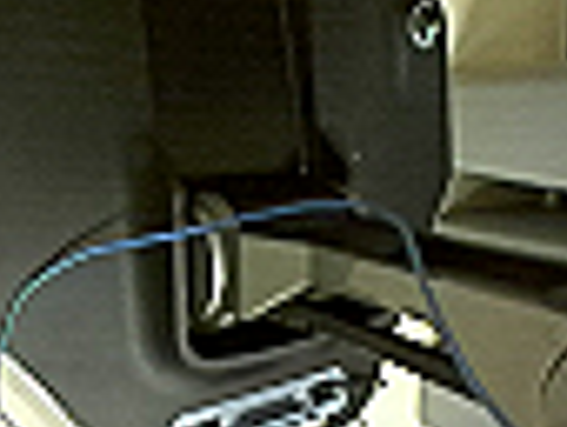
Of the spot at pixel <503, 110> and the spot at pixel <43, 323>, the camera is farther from the spot at pixel <503, 110>.
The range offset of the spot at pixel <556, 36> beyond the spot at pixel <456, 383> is 107.7cm.
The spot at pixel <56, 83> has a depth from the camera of 52.7cm.
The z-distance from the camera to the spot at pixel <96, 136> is 54.0cm.
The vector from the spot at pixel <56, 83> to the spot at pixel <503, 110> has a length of 81.0cm.
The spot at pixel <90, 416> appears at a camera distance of 53.9cm.
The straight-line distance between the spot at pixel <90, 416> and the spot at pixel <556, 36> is 133.1cm.
